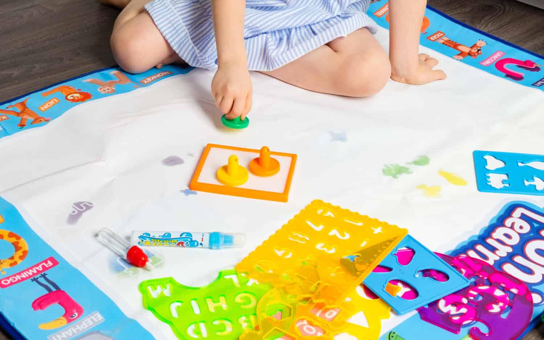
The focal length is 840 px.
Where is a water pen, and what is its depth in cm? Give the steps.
Position in the image: (188, 239)
Edge pixels: (130, 238), (244, 240)
Size in pixels = √((244 − 130)² + (240 − 238)²) = 114 px
Real size ≈ 12.9 cm
Depth = focal length × real size ÷ size in pixels = 840 × 12.9 ÷ 114 = 95.1 cm
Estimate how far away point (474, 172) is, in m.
1.074
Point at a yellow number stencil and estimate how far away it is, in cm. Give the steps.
Position in the image: (324, 249)
Edge pixels: (236, 265), (406, 234)
Size in pixels = √((406 − 236)² + (265 − 234)²) = 173 px
Real size ≈ 19.5 cm
Depth = focal length × real size ÷ size in pixels = 840 × 19.5 ÷ 173 = 94.7 cm
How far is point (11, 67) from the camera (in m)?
1.311
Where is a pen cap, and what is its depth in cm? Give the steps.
Position in the image: (226, 240)
Edge pixels: (209, 240), (244, 240)
Size in pixels = 244 − 209 = 35 px
Real size ≈ 4.0 cm
Depth = focal length × real size ÷ size in pixels = 840 × 4.0 ÷ 35 = 96.0 cm
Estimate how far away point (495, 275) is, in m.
0.923
